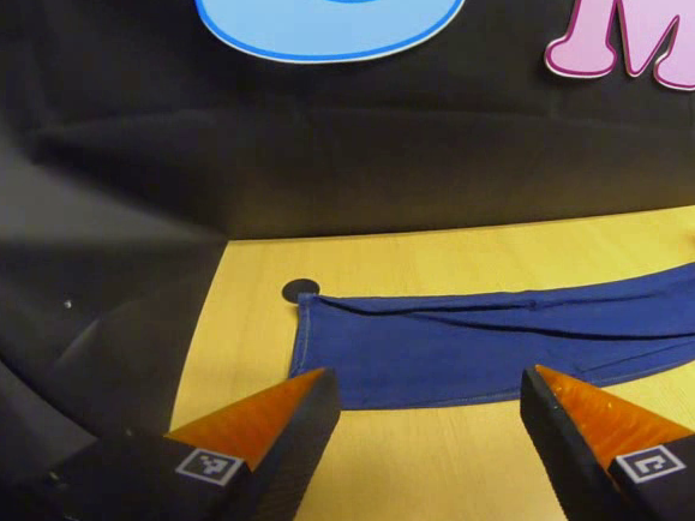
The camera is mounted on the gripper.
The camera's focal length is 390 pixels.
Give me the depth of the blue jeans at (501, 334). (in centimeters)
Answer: Roughly 42.7 cm.
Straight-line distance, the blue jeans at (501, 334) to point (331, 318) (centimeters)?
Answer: 20.5 cm or so.
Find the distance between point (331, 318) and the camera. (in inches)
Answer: About 18.6 in from the camera.
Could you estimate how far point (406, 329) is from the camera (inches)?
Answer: Approximately 17.8 in.
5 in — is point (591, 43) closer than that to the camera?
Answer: No.
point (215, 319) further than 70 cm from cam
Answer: No.
